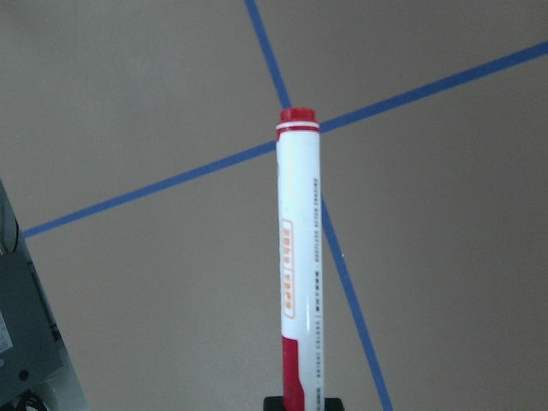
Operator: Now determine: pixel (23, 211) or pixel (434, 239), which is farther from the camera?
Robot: Pixel (23, 211).
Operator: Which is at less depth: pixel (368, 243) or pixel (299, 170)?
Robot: Pixel (299, 170).
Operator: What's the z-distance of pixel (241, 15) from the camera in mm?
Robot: 417 millimeters.
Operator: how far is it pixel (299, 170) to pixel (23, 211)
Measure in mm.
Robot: 556 millimeters.
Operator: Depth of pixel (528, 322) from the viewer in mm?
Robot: 385 millimeters.
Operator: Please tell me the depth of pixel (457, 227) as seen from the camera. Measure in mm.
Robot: 390 millimeters.
